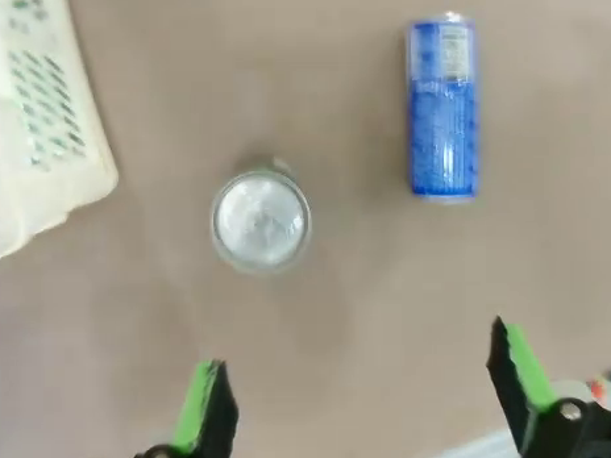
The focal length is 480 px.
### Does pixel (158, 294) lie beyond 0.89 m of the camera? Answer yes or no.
No

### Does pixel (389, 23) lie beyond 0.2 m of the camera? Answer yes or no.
Yes

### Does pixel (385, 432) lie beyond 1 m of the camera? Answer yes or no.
No

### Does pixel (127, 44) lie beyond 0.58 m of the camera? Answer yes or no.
No

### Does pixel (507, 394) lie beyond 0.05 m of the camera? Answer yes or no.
Yes

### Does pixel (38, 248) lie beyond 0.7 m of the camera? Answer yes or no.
No

